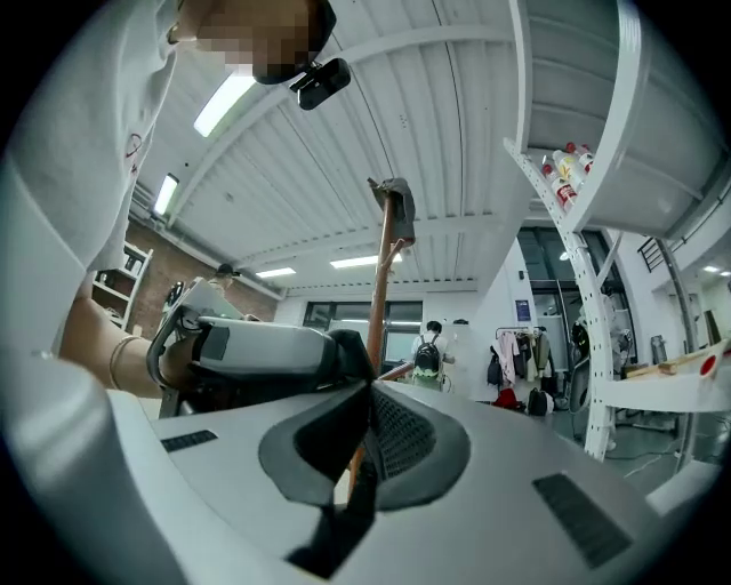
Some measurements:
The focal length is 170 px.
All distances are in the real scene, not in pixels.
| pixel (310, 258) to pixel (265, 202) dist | 1.5 metres |
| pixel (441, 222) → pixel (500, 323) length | 2.4 metres |
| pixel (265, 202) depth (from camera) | 2.2 metres |
